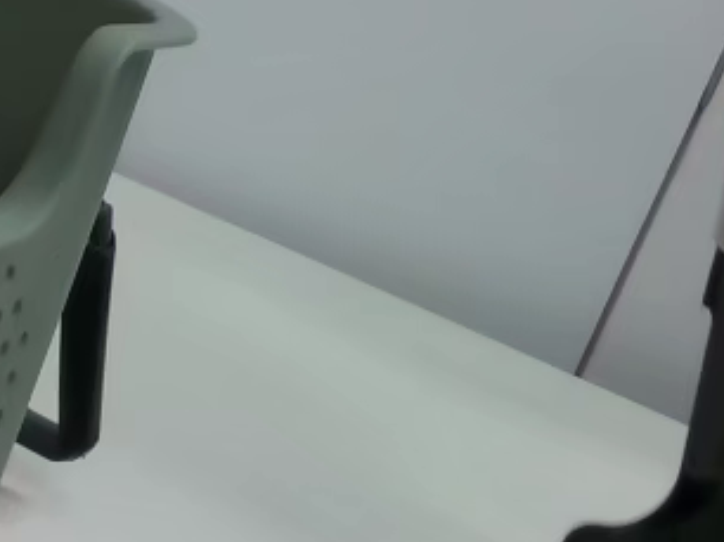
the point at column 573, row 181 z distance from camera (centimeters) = 93.4
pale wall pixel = column 483, row 13
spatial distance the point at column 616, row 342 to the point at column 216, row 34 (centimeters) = 33.1
